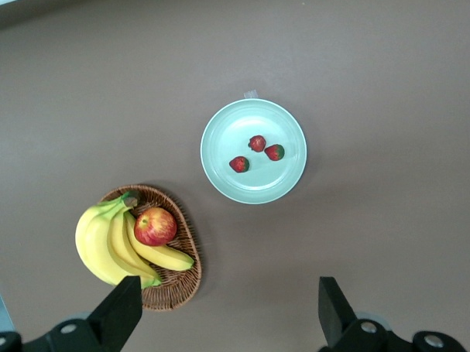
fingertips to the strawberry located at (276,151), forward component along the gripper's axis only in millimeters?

387 mm

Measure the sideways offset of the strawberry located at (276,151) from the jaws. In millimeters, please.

right by 56 mm

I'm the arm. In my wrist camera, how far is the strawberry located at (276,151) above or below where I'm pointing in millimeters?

up by 62 mm

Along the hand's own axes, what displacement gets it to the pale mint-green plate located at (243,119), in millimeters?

left by 3 mm, up by 121 mm, forward by 415 mm

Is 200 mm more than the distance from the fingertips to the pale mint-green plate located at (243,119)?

no

